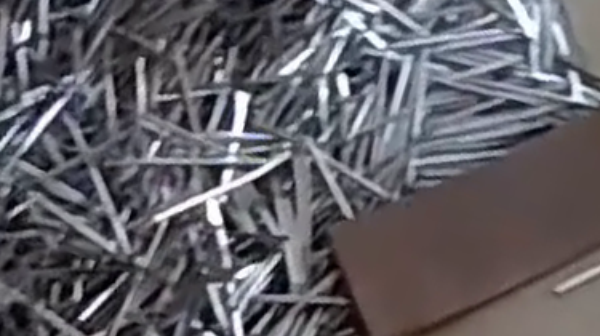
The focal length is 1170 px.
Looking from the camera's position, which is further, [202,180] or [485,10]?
[485,10]

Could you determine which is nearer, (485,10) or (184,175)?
(184,175)

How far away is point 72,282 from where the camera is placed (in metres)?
0.67

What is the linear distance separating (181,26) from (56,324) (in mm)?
222

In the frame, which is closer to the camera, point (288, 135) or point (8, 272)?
point (8, 272)

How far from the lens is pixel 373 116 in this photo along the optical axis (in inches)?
30.03

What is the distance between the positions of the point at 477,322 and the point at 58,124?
0.28 meters

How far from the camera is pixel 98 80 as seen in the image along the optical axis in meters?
0.74

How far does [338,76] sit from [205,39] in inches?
3.59

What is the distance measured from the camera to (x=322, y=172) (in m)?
0.74

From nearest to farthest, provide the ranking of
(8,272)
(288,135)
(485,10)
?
(8,272) → (288,135) → (485,10)

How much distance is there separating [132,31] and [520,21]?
27.0 centimetres

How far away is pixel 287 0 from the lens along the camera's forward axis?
0.80 metres

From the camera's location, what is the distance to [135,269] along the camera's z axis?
0.68 meters

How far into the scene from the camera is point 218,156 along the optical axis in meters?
0.74

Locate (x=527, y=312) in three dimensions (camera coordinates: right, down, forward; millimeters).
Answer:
(138, 88, 705)

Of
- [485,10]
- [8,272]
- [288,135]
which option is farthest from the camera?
[485,10]

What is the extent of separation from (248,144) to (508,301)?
19.0 centimetres

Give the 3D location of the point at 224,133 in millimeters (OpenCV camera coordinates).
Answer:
(-48, -22, 748)

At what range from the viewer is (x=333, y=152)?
74.6 centimetres

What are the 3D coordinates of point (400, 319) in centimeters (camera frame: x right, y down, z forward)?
(5.9, 8.9, 68.4)

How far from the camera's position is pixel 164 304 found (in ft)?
2.20

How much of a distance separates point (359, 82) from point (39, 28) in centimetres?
21.1
